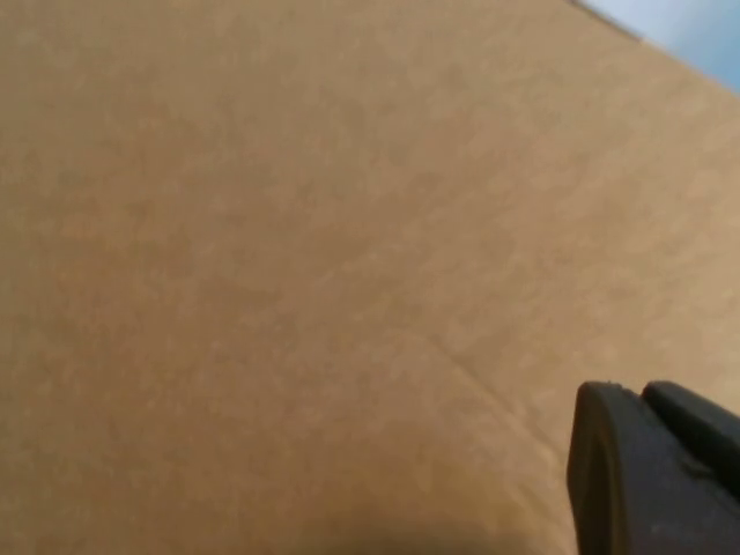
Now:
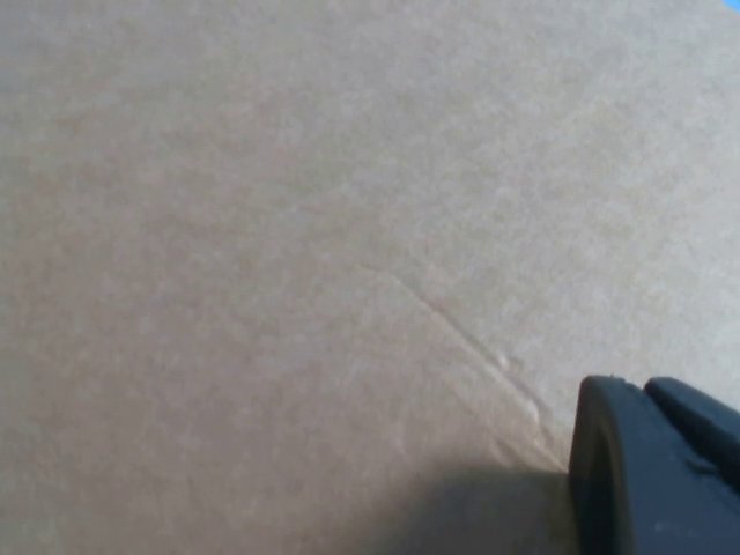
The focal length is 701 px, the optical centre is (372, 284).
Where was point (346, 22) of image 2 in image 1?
[374, 113]
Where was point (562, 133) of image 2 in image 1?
[571, 205]
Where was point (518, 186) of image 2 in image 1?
[531, 253]
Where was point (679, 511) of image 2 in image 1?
on the gripper
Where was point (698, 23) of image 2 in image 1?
[699, 104]
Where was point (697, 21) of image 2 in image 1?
[698, 102]
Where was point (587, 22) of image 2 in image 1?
[594, 106]
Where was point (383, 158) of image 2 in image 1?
[408, 230]
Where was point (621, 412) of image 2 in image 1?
on the gripper
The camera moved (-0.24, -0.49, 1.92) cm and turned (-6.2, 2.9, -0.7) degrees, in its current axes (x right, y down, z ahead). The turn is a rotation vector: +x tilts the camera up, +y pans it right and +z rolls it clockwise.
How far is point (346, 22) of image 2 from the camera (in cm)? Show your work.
Same point in image 1: (374, 113)
Lens distortion: small
Corrected for the turn = (374, 113) rotated by (6.2, -2.9, 0.7) degrees = (341, 30)
Disparity in y = 30 - 22 = 8 px, too small to triangulate
Estimated depth ~ 21.3 cm
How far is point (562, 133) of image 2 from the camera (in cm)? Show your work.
Same point in image 1: (571, 205)
Lens distortion: small
Corrected for the turn = (571, 205) rotated by (6.2, -2.9, 0.7) degrees = (538, 131)
Disparity in x = 538 - 562 = -24 px
Pixels from centre = 538 - 372 = 166 px
Depth = (focal length * move right - pixels from centre * move ahead) / disparity = (701 * (-0.24) - 166 * 1.92) / (-24) = (-168.24 - 318.72) / (-24) = -486.96 / (-24) = 20.3 cm
